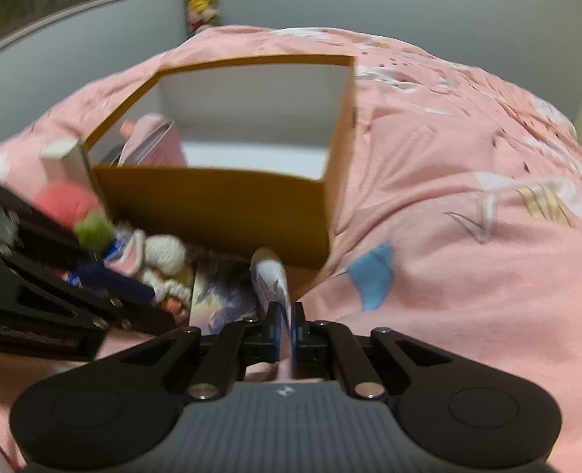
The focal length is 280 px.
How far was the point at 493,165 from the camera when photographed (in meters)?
0.279

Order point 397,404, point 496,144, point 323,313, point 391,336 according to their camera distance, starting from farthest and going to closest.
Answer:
point 496,144
point 323,313
point 391,336
point 397,404

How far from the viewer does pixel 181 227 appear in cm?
25.9

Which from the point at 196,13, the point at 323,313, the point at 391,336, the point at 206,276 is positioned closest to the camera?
the point at 391,336

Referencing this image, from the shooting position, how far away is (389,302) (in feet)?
0.509

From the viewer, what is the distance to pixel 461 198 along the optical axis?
172 millimetres

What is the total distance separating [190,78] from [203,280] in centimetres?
29.9

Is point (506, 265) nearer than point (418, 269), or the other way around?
point (506, 265)

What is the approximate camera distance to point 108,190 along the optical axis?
0.242 m

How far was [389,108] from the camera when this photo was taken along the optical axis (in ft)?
1.436

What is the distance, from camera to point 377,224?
0.224 metres

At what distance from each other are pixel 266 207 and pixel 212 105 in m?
0.276

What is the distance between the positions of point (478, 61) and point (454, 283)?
2273 millimetres

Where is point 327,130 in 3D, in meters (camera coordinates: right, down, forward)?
(0.052, -0.148, 0.375)

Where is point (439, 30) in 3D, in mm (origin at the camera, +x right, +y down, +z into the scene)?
(1064, -1468, 1407)

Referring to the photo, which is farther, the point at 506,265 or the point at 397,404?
the point at 506,265

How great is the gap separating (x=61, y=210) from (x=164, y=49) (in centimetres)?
216.3

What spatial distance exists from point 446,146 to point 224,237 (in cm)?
25.4

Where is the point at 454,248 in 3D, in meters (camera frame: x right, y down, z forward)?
(0.090, 0.006, 0.138)

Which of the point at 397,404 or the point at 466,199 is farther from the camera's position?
the point at 466,199

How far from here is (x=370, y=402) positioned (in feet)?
0.167

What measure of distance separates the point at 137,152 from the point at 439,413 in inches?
11.87

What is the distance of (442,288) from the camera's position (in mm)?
128
